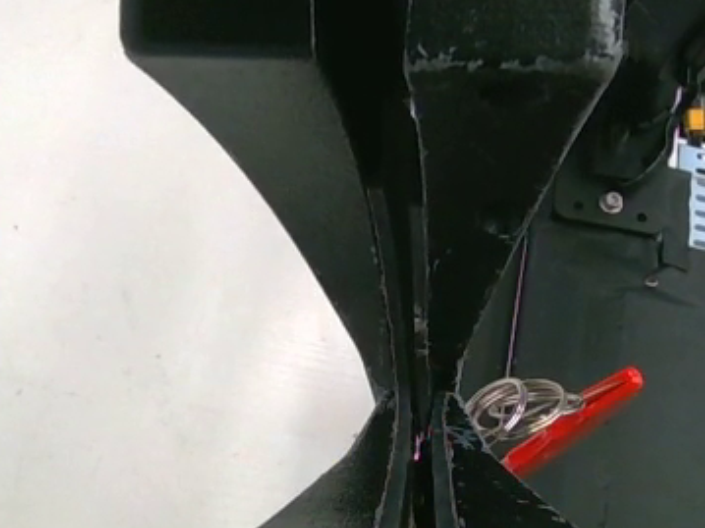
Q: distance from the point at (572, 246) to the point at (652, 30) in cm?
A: 13.0
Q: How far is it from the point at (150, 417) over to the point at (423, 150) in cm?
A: 34.9
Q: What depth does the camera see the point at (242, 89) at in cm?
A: 10.1
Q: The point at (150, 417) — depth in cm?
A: 42.0
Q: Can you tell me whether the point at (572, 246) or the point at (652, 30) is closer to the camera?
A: point at (652, 30)
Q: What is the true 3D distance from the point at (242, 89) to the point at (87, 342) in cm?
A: 36.7
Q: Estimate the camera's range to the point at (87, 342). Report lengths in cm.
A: 43.7
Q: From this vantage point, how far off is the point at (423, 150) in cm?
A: 10.6
